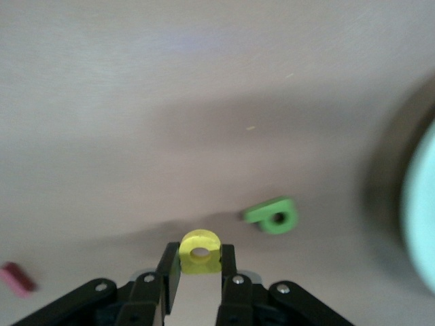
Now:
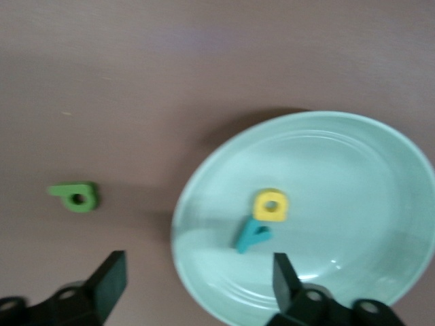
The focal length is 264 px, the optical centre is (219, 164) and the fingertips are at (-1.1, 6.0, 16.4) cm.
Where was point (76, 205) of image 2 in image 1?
[279, 225]
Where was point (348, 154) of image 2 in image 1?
out of view
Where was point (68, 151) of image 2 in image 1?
[259, 169]
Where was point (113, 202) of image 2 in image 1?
[313, 212]
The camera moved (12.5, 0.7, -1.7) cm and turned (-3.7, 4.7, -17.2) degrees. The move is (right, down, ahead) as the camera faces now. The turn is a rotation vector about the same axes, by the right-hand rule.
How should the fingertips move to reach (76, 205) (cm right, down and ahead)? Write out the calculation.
In image 1: (279, 225)
Lens distortion: small
With the camera's turn undone = (279, 225) rotated by (3.7, -4.7, 17.2) degrees = (239, 218)
Disparity in x = 239 − 76 = 163 px
Pixels from centre = 239 − 219 = 20 px
Depth = (focal length × move right − pixels from centre × move ahead) / disparity = (264 × 12.5 − 20 × (-1.7)) / 163 = (3300 − (-34)) / 163 = 3334 / 163 = 20.5 cm
Right of the camera = (x − centre x) × depth / focal length = (76 − 219) × 20.5 / 264 = -11.1 cm
Down from the camera = (y − centre y) × depth / focal length = (205 − 164) × 20.5 / 264 = 3.2 cm
From the fingertips = (right, down, depth) − fingertips = (-11.1, 3.2, 20.5) − (-1.1, 6.0, 16.4) = (-10.0, -2.8, 4.1) cm
Would closing now pinch that exact spot? no
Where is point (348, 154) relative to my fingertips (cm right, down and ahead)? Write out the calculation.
In image 1: out of view, so can't triangulate
Depth by eye ≈ 19.3 cm
Right of the camera = (x − centre x) × depth / focal length = (348 − 219) × 19.3 / 264 = 9.4 cm
Down from the camera = (y − centre y) × depth / focal length = (154 − 164) × 19.3 / 264 = -0.7 cm
From the fingertips = (right, down, depth) − fingertips = (9.4, -0.7, 19.3) − (-1.1, 6.0, 16.4) = (10.5, -6.7, 2.9) cm
Would closing now pinch that exact spot? no
